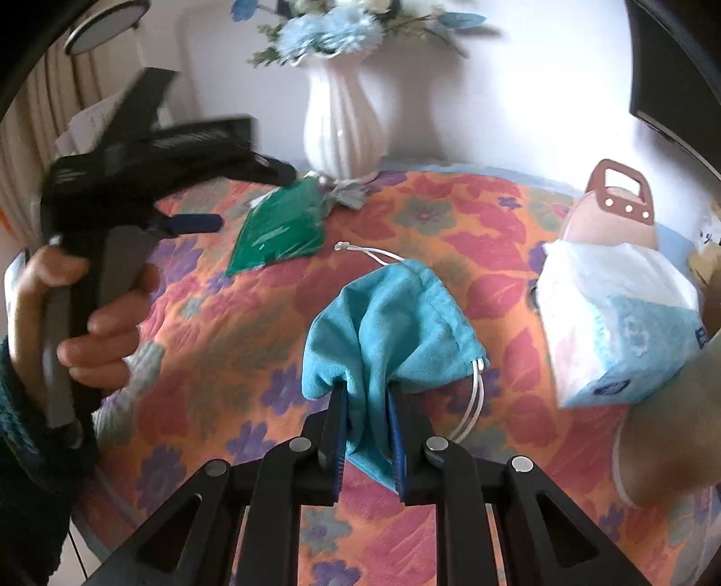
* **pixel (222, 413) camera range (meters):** 0.152
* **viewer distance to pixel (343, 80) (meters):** 0.217
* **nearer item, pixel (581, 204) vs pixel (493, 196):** pixel (581, 204)
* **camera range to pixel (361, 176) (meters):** 0.305
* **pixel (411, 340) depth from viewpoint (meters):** 0.127
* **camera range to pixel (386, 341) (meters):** 0.122
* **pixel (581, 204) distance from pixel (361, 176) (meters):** 0.245
